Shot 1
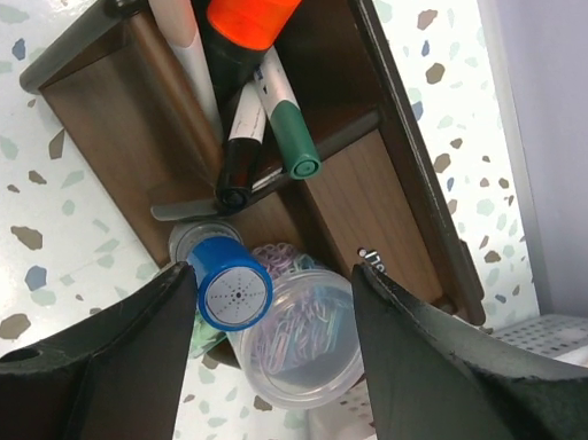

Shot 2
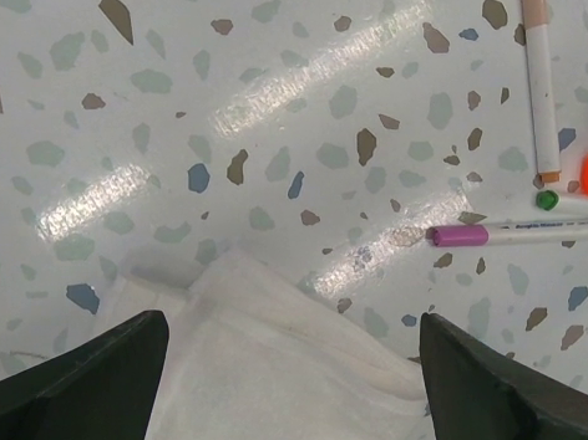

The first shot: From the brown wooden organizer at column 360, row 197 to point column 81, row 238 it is 17.8cm.
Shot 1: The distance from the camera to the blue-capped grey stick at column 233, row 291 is 15.6cm.
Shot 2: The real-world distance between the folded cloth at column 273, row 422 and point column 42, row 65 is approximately 22.0cm.
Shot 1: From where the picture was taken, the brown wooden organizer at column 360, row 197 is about 19.1cm away.
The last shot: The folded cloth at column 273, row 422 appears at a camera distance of 25.4cm.
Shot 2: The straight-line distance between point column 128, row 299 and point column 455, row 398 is 17.7cm.
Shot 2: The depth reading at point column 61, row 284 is 26.3cm.
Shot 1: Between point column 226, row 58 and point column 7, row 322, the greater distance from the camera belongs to point column 7, row 322.
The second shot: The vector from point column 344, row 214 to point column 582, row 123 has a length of 16.4cm.
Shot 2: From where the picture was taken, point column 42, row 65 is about 25.4cm away.
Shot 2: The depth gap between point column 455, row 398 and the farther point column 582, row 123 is 19.0cm.
